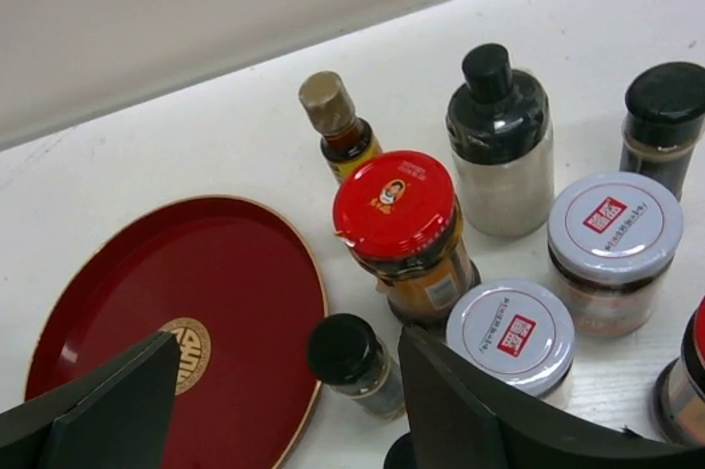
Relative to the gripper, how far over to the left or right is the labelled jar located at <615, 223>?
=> 16.4 centimeters right or so.
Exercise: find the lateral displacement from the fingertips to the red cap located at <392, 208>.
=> Approximately 5.1 centimeters right.
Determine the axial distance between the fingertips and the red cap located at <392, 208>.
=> Still 12.0 centimeters.
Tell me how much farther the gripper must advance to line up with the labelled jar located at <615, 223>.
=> Around 10.8 centimeters to go.
